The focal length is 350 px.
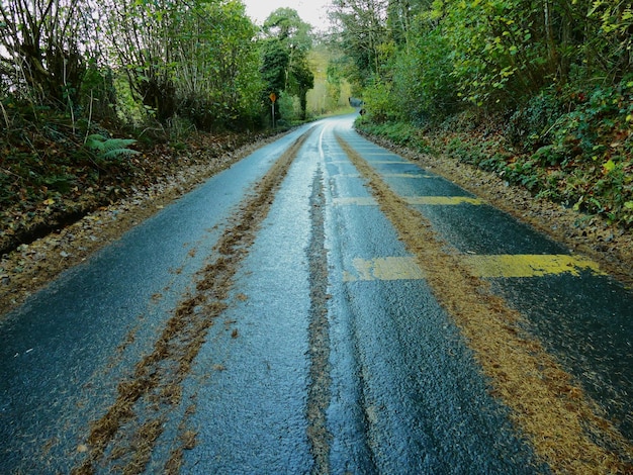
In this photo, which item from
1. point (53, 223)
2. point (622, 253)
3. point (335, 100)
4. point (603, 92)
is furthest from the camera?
point (335, 100)

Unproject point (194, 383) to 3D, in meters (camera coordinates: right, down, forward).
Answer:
(-0.60, 0.71, 1.73)

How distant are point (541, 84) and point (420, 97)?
695cm

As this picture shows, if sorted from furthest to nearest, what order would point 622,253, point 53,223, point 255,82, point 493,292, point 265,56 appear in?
1. point 265,56
2. point 255,82
3. point 53,223
4. point 622,253
5. point 493,292

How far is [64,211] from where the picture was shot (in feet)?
13.6

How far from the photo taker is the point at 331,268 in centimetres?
300

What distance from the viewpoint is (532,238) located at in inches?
144

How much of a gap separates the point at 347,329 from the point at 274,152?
10.3 m

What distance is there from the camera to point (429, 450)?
4.56 ft

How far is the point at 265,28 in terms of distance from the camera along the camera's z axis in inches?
690

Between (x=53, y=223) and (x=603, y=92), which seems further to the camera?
(x=603, y=92)

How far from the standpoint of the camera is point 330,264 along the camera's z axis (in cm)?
308

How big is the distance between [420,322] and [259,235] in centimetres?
206

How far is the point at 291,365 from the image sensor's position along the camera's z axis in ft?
6.11

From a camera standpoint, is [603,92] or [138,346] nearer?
[138,346]

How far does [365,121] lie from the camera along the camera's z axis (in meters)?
26.7

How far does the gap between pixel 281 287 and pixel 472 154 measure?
21.6 feet

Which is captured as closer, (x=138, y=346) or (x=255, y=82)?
(x=138, y=346)

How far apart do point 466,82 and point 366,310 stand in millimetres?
6384

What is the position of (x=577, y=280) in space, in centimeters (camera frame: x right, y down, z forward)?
(204, 34, 277)

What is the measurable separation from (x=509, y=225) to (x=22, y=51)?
24.0 ft

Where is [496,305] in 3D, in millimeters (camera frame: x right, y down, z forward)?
(1217, 460, 2389)

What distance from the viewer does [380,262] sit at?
3100 millimetres
